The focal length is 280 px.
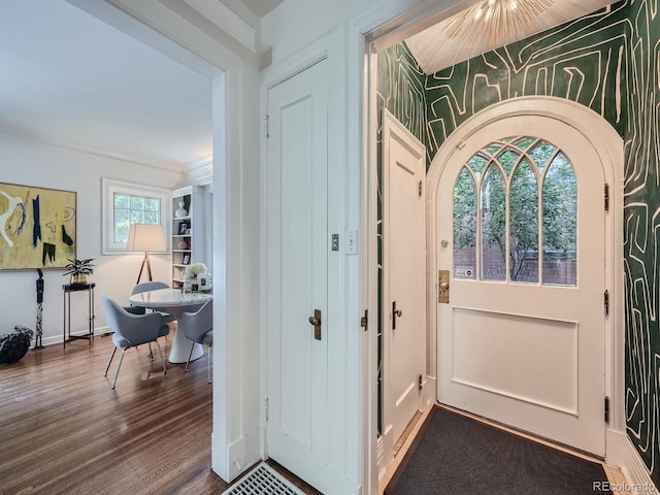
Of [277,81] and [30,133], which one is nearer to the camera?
[277,81]

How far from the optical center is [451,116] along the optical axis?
2.14m

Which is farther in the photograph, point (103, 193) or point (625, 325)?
point (103, 193)

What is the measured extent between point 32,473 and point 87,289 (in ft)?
9.26

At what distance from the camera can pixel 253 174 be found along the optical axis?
1595 millimetres

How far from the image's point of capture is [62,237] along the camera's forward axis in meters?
3.62

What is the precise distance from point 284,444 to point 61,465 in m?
1.29

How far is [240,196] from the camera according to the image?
60.4 inches

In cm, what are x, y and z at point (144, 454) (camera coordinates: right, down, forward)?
(-112, 125, 166)

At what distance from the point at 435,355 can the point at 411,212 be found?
1.17 meters

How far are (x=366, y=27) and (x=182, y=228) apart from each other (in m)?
4.52

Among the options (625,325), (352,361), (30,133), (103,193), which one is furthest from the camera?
(103,193)

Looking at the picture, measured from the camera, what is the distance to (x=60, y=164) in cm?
362

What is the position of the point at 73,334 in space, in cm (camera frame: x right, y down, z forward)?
(-348, 118, 374)

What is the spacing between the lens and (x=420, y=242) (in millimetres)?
2092

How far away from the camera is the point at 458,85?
2119 millimetres

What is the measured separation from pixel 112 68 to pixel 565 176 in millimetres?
3372

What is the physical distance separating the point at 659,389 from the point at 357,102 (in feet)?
6.02

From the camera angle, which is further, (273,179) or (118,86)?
(118,86)

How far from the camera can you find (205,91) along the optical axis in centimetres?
254

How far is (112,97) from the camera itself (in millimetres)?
2574

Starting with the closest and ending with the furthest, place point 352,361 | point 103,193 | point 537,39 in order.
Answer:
point 352,361 → point 537,39 → point 103,193

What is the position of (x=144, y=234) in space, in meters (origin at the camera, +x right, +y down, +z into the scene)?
(-2.39, -0.17, 3.56)
